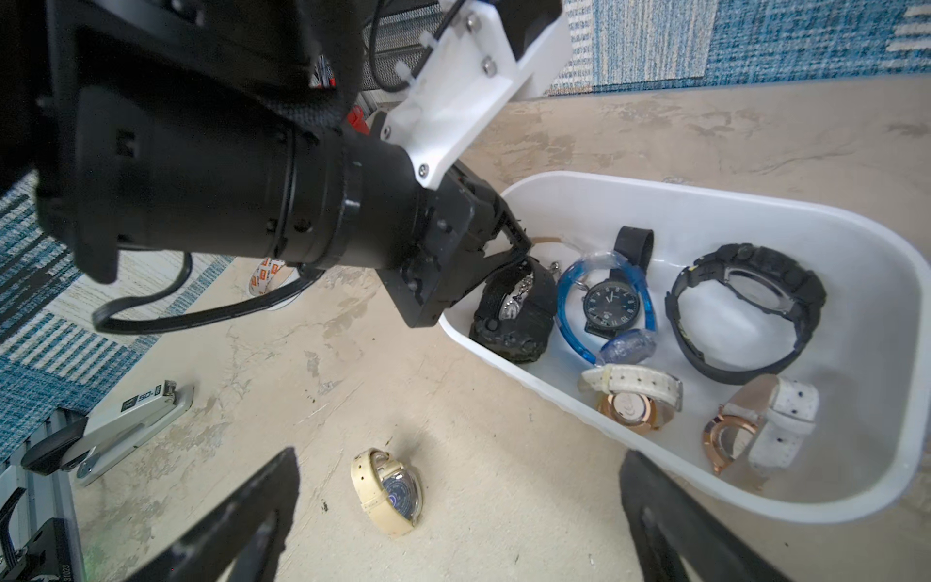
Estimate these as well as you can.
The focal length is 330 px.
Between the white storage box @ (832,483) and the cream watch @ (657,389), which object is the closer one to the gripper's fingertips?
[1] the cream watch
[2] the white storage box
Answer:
[1] the cream watch
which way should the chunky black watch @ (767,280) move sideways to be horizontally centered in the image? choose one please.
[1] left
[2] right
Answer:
[1] left
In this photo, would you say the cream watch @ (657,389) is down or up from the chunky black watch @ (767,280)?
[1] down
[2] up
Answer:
[1] down
